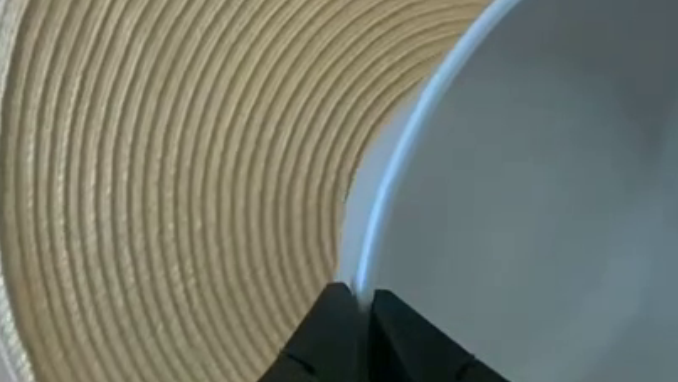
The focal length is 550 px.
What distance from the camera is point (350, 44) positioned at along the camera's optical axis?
202 millimetres

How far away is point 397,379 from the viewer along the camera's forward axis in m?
0.076

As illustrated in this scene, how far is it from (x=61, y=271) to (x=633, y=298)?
18.8cm

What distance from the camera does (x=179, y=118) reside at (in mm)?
189

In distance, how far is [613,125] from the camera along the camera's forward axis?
0.531 ft

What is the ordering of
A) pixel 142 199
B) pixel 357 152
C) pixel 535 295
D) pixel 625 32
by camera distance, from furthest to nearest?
pixel 357 152
pixel 142 199
pixel 535 295
pixel 625 32

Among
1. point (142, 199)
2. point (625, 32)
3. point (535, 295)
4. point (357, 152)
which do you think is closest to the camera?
point (625, 32)

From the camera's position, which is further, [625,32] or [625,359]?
[625,359]

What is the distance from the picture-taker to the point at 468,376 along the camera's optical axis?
2.72 inches

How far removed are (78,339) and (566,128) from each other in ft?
0.569

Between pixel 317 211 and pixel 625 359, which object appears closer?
pixel 625 359

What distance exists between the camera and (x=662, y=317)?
0.169 meters

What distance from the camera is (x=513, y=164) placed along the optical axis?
0.155 m

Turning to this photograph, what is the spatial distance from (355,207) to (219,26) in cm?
8.1

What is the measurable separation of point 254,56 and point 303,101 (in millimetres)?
23

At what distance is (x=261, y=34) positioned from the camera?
194 mm

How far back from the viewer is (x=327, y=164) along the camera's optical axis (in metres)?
0.206

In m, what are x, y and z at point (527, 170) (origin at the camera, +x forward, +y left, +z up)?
(0.158, -0.054, 0.006)

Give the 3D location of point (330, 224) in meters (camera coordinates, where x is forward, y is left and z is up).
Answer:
(0.208, 0.003, -0.013)

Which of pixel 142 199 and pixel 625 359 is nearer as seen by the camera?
pixel 625 359

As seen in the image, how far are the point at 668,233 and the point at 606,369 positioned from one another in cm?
4.6

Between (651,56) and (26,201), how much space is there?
0.638 ft

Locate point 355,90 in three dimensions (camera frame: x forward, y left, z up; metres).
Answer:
(0.206, -0.006, 0.037)
